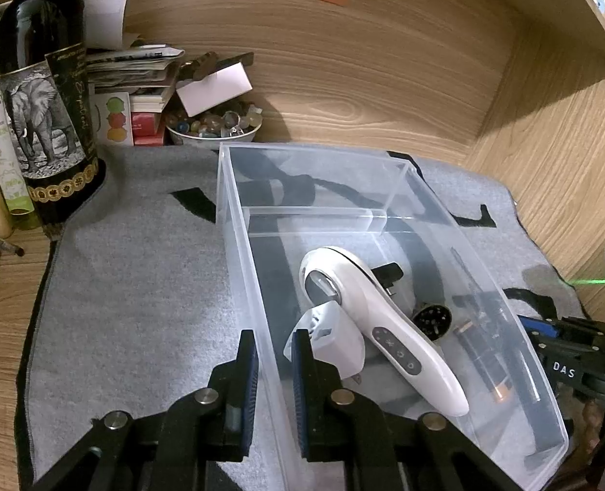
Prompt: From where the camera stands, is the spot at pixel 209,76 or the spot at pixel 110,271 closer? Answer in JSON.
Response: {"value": "spot at pixel 110,271"}

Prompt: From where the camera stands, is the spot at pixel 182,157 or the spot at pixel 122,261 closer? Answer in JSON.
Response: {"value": "spot at pixel 122,261"}

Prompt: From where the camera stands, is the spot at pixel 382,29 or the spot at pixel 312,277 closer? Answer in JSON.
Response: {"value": "spot at pixel 312,277"}

